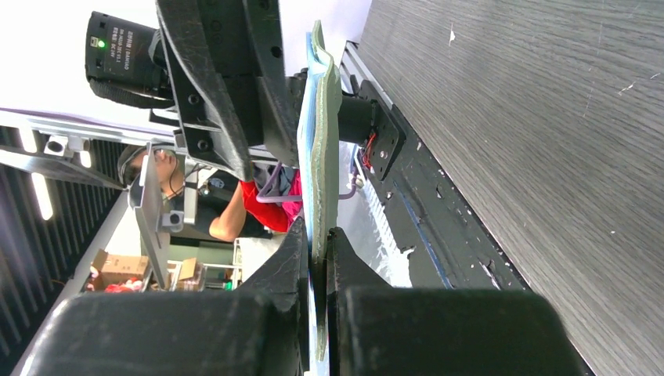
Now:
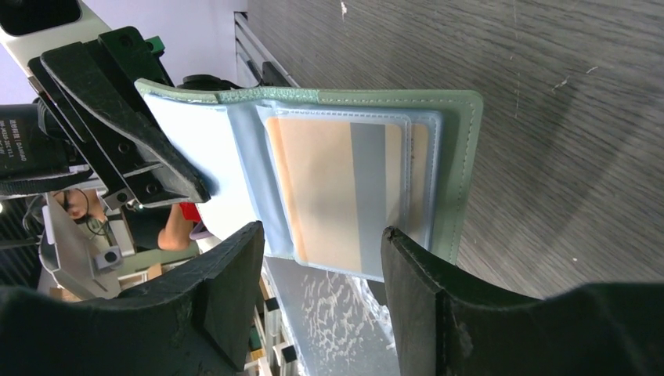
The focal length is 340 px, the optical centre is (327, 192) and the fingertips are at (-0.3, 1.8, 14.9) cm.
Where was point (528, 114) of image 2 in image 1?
[594, 113]
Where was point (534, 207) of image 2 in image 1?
[585, 190]
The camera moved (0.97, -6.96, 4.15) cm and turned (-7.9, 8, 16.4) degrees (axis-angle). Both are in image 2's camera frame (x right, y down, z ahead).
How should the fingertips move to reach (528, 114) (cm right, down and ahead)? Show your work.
Same point in image 1: (594, 113)
Lens distortion: small
Corrected for the turn = (594, 113) rotated by (7.9, -8, -16.4) degrees = (500, 7)
Parallax in y = 7 − 114 = -107 px
Pixels from centre = 7 − 192 = -185 px
Depth = (focal length × move down − pixels from centre × move ahead) / parallax = (340 × (-6.96) − (-185) × 4.15) / (-107) = (-2366.4 − (-767.75)) / (-107) = -1598.65 / (-107) = 14.9 cm
Right of the camera = (x − centre x) × depth / focal length = (528 − 327) × 14.9 / 340 = 8.8 cm
Down from the camera = (y − centre y) × depth / focal length = (114 − 192) × 14.9 / 340 = -3.4 cm
From the fingertips = (right, down, depth) − fingertips = (8.8, -3.4, 14.9) − (-0.3, 1.8, 14.9) = (9.1, -5.2, 0.0) cm
Between the fingers? no
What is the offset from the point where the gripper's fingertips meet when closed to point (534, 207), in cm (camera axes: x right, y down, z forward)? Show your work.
Same point in image 1: (585, 190)
Lens distortion: small
Corrected for the turn = (585, 190) rotated by (7.9, -8, -16.4) degrees = (506, 84)
Parallax in y = 84 − 207 = -123 px
Pixels from centre = 84 − 192 = -108 px
Depth = (focal length × move down − pixels from centre × move ahead) / parallax = (340 × (-6.96) − (-108) × 4.15) / (-123) = (-2366.4 − (-448.2)) / (-123) = -1918.2 / (-123) = 15.6 cm
Right of the camera = (x − centre x) × depth / focal length = (534 − 327) × 15.6 / 340 = 9.5 cm
Down from the camera = (y − centre y) × depth / focal length = (207 − 192) × 15.6 / 340 = 0.7 cm
From the fingertips = (right, down, depth) − fingertips = (9.5, 0.7, 15.6) − (-0.3, 1.8, 14.9) = (9.8, -1.1, 0.7) cm
Between the fingers? no
